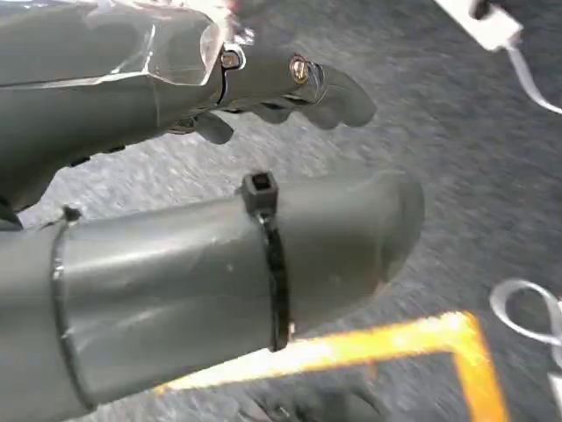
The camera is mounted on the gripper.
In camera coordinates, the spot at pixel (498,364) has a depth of 545 mm.
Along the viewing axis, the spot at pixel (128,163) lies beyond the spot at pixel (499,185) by 304 mm.
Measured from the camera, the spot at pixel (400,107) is 721 mm away.
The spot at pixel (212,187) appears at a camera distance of 816 mm.
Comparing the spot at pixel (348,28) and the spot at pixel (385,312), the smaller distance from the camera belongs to the spot at pixel (385,312).
